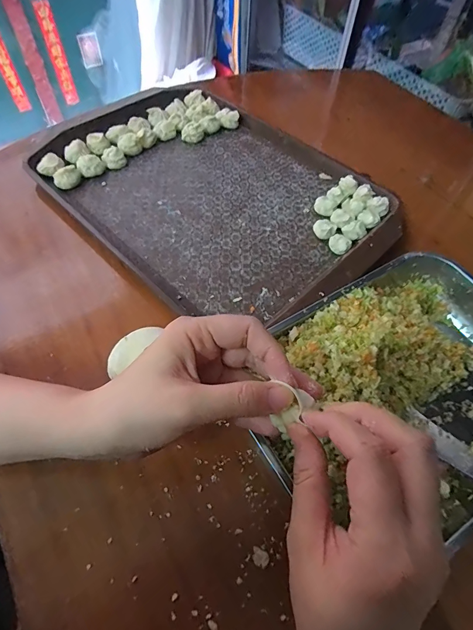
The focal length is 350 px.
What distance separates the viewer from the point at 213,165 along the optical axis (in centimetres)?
47.2

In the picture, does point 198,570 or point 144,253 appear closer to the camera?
point 198,570

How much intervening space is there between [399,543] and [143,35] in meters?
1.734

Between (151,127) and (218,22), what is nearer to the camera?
(151,127)

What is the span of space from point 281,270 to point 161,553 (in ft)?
0.882

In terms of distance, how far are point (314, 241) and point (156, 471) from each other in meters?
0.287

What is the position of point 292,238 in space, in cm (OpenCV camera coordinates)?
(6.4, -8.7, 40.5)

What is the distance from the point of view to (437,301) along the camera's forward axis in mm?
353

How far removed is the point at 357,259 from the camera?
1.180ft

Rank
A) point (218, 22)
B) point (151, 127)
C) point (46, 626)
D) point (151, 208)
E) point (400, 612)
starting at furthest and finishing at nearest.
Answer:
point (218, 22)
point (151, 127)
point (151, 208)
point (46, 626)
point (400, 612)

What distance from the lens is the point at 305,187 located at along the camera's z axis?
0.459 m

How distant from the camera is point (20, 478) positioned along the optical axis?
268 mm

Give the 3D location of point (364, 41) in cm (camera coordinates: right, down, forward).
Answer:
(34.5, -73.7, 95.1)

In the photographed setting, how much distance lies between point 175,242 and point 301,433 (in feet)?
0.870

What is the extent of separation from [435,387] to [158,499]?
0.811 ft

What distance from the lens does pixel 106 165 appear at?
0.456m

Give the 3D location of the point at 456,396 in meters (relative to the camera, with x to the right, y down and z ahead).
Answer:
(0.192, 0.071, 0.309)

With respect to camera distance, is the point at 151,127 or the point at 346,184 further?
the point at 151,127

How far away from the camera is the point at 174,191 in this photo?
1.438 ft

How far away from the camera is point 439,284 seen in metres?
0.351

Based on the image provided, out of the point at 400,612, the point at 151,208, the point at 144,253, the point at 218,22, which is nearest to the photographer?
the point at 400,612

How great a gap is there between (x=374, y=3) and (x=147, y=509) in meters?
1.225

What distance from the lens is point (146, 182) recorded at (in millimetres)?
446
